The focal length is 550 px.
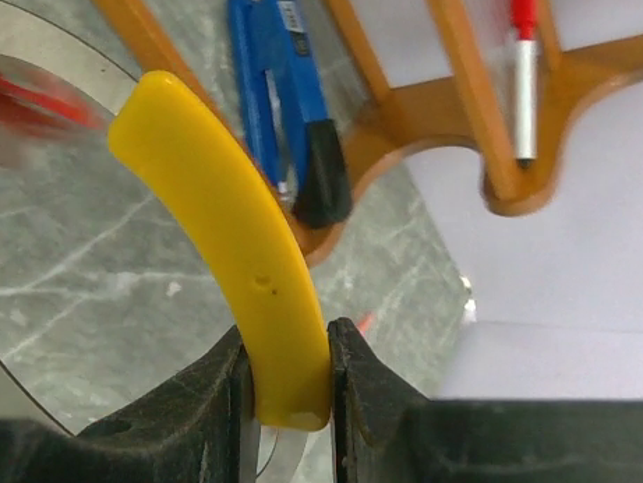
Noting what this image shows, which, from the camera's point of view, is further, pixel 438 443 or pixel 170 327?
pixel 170 327

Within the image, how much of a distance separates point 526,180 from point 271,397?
238 millimetres

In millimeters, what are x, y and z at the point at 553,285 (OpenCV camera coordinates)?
(248, 47, 586)

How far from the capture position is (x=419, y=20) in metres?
0.407

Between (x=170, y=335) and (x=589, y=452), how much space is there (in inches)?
11.86

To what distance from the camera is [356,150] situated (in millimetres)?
422

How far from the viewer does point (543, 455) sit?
32mm

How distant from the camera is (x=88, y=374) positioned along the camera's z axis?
0.893ft

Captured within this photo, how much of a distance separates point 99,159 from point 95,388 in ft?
0.383

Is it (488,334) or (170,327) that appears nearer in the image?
(170,327)

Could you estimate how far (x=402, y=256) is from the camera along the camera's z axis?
52.2 centimetres

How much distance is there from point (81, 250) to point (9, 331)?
1.98 inches

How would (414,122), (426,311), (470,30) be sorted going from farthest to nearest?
(426,311), (414,122), (470,30)

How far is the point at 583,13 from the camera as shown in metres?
0.361

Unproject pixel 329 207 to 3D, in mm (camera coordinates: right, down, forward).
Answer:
(5, -21, 342)

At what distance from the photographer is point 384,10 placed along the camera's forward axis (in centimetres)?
41.3

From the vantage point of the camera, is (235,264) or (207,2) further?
(207,2)

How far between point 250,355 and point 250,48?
0.274 m

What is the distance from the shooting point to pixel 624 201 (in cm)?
47.2

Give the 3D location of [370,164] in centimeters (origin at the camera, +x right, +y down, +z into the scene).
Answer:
(3.5, -5.6, 40.1)

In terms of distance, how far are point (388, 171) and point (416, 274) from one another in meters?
0.110

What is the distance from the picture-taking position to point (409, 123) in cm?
41.3

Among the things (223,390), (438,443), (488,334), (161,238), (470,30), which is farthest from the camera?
(488,334)
